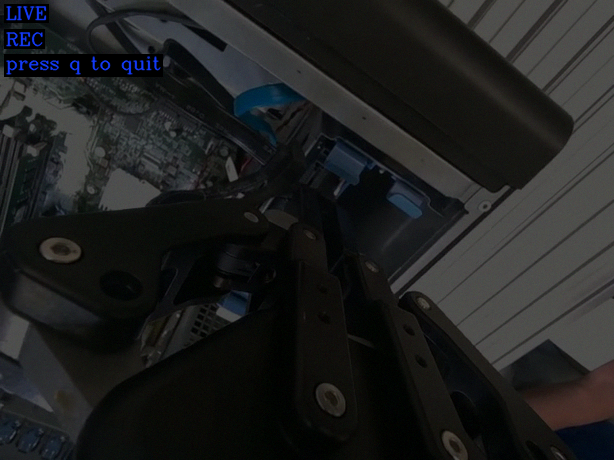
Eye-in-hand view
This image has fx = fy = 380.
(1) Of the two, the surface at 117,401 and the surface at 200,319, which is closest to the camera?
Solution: The surface at 117,401.
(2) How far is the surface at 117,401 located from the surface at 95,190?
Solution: About 32.3 centimetres.
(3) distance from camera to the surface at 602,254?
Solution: About 34.9 centimetres.
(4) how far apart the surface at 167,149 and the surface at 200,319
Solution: About 14.1 centimetres.
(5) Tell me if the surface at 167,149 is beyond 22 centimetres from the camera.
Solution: Yes.
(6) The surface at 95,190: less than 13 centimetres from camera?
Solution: No.
